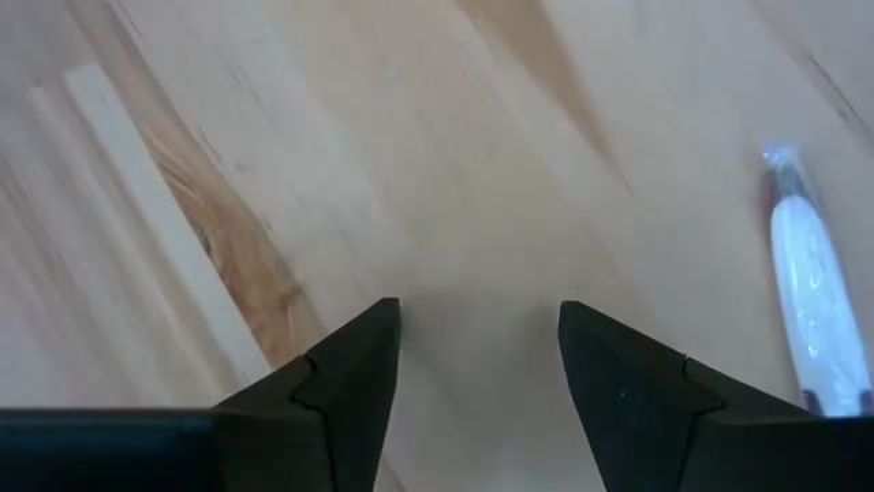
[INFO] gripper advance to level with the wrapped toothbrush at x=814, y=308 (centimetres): 0.7
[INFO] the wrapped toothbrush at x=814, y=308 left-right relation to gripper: right
